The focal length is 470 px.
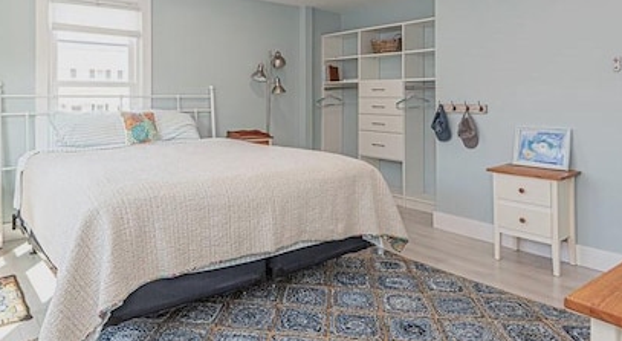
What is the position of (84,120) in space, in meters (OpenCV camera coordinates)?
(-1.79, -0.40, 3.61)

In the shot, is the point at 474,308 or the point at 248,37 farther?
the point at 248,37

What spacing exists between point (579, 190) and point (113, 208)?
10.3ft

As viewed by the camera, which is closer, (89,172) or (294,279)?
(89,172)

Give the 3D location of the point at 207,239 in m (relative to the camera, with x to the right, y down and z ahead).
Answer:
(-0.49, 0.32, 2.22)

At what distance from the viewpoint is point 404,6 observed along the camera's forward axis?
5.30 meters

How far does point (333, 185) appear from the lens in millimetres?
2763

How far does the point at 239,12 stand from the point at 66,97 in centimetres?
204

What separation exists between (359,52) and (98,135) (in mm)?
3099

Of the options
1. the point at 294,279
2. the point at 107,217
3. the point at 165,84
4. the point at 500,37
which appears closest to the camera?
the point at 107,217

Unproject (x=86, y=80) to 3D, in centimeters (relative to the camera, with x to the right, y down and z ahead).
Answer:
(-198, -79, 402)

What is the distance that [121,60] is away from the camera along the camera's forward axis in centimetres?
423

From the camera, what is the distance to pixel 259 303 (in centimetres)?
265

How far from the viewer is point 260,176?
8.23 feet

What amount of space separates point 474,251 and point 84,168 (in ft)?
9.24

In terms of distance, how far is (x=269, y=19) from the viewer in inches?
210

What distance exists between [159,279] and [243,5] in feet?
12.3

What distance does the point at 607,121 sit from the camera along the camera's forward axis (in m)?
3.33

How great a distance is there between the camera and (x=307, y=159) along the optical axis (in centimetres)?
296

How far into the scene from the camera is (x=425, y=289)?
114 inches

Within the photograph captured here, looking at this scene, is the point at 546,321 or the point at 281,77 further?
the point at 281,77

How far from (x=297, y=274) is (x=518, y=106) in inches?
85.7

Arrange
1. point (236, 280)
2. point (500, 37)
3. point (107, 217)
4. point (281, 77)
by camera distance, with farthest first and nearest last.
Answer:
point (281, 77) > point (500, 37) > point (236, 280) > point (107, 217)
